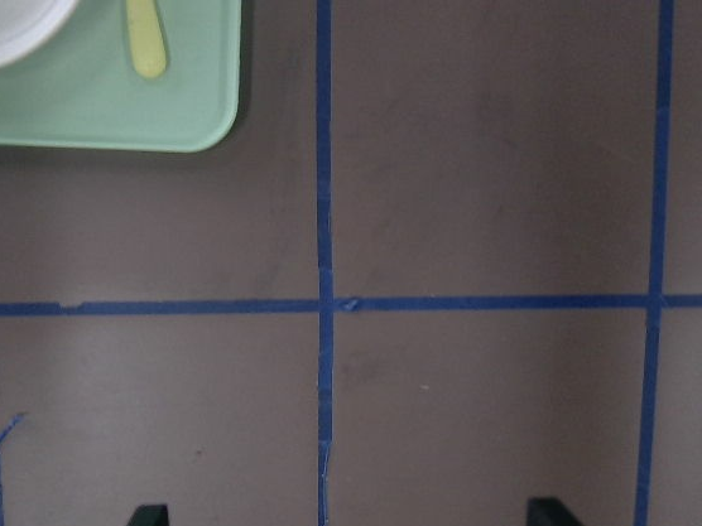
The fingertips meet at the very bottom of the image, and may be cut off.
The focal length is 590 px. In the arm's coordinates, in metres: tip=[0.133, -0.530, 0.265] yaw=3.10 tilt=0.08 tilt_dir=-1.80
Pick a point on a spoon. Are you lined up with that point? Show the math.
Spoon: at (148, 49)
Going straight down, the gripper lands at: (315, 373)
Offset right in the picture ≈ -0.110 m
Offset up in the picture ≈ 0.228 m
Picture right, in the arm's axes = (cos(yaw), sin(yaw)) = (cos(3.10), sin(3.10)) = (-0.999, 0.042)
Picture up, in the arm's axes = (-sin(yaw), cos(yaw)) = (-0.042, -0.999)
Move = offset right × picture right + offset up × picture up = -0.110 × (-0.999, 0.042) + 0.228 × (-0.042, -0.999) = (0.100, -0.232) m
Target = tip + move = (0.133, -0.530) + (0.100, -0.232) = (0.233, -0.762) m
Length of the move = √(0.100² + (-0.232)²) = 0.253 m
Lined up (within 0.02 m)? 0.253 ≥ 0.02, so no
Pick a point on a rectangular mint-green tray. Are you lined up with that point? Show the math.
Rectangular mint-green tray: at (75, 93)
Going straight down, the gripper lands at: (315, 373)
Offset right in the picture ≈ -0.161 m
Offset up in the picture ≈ 0.200 m
Picture right, in the arm's axes = (cos(yaw), sin(yaw)) = (cos(3.10), sin(3.10)) = (-0.999, 0.042)
Picture up, in the arm's axes = (-sin(yaw), cos(yaw)) = (-0.042, -0.999)
Move = offset right × picture right + offset up × picture up = -0.161 × (-0.999, 0.042) + 0.200 × (-0.042, -0.999) = (0.152, -0.207) m
Target = tip + move = (0.133, -0.530) + (0.152, -0.207) = (0.285, -0.737) m
Length of the move = √(0.152² + (-0.207)²) = 0.257 m
Lined up (within 0.02 m)? 0.257 ≥ 0.02, so no
